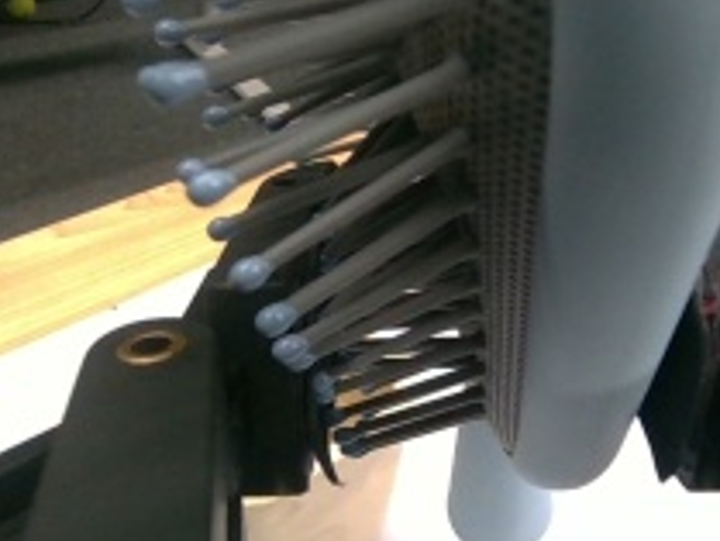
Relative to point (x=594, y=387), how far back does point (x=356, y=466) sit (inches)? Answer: 6.8 inches
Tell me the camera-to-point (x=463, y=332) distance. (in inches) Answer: 3.6 inches
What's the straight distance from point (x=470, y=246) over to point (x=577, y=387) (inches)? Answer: 0.8 inches
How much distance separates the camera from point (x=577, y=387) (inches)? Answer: 3.2 inches
